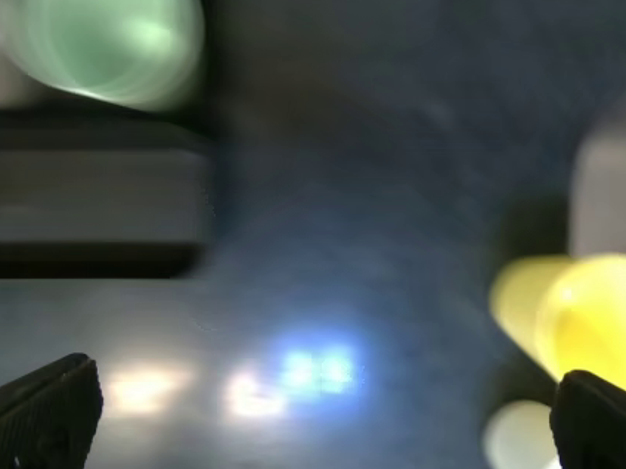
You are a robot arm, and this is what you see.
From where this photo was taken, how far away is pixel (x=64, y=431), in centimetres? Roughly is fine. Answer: roughly 9 cm
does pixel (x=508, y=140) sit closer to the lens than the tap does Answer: no tap in view
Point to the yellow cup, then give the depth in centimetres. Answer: (x=607, y=320), 26 cm
